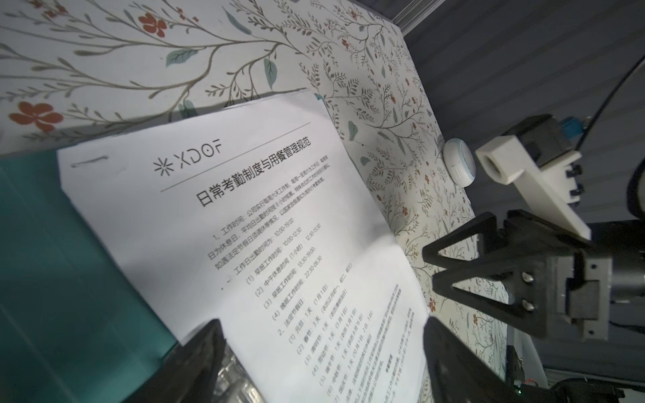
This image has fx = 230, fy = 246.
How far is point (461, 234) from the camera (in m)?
0.235
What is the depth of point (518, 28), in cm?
48.7
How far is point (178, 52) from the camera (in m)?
0.160
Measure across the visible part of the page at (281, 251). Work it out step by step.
Real size: about 21.7 cm
Opposite edges: (159, 317), (374, 202)
Apparent size = sqrt((374 - 159)^2 + (317 - 202)^2) = 244 px
